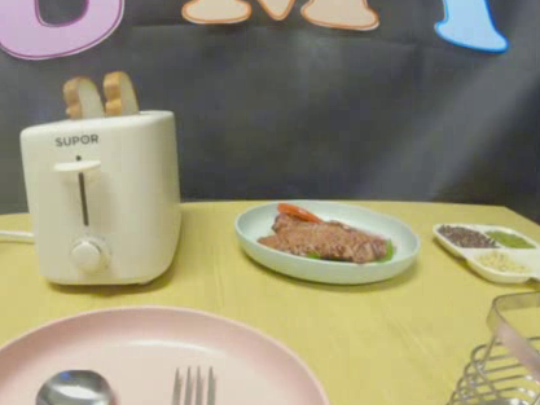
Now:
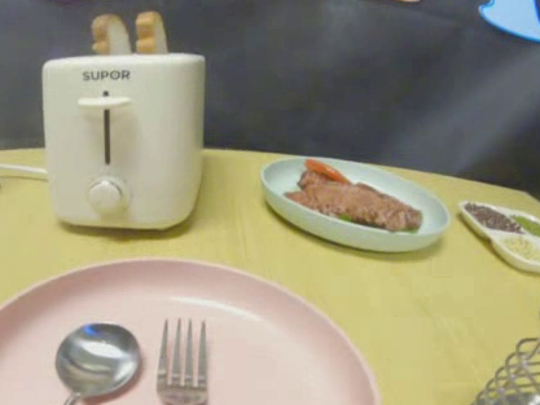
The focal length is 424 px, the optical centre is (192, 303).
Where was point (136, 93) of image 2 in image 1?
[107, 156]
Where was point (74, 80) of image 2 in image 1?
[49, 147]
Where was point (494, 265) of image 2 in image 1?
[469, 282]
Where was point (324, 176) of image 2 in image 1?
[296, 218]
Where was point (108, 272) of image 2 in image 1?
[85, 322]
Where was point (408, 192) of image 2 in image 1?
[378, 223]
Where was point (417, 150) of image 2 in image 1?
[390, 180]
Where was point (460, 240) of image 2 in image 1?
[434, 262]
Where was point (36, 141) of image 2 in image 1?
[22, 207]
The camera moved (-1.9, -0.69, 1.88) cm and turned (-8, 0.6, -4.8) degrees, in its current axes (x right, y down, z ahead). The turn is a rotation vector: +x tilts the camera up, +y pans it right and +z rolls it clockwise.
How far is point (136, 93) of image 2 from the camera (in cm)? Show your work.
In image 1: (107, 156)
Lens distortion: too large to triangulate
Depth ≈ 27.5 cm
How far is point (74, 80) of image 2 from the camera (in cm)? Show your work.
In image 1: (49, 147)
Lens distortion: too large to triangulate
Depth ≈ 27.0 cm
